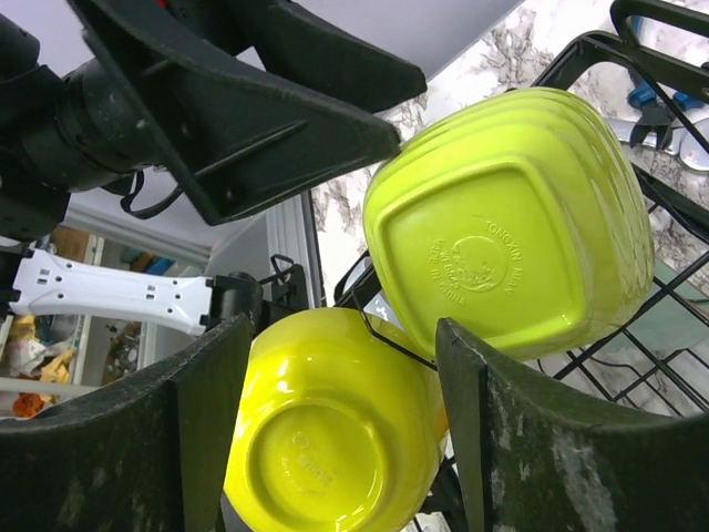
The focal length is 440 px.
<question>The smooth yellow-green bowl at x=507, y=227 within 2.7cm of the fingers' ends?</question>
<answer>no</answer>
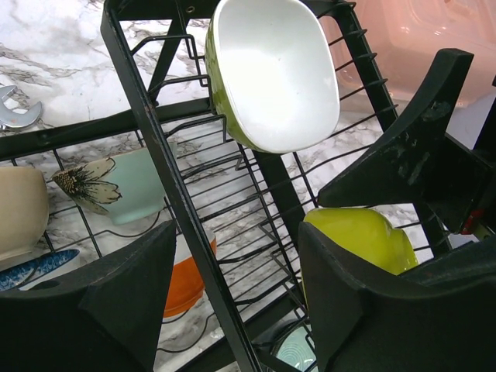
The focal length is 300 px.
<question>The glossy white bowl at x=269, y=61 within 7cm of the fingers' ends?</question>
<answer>no</answer>
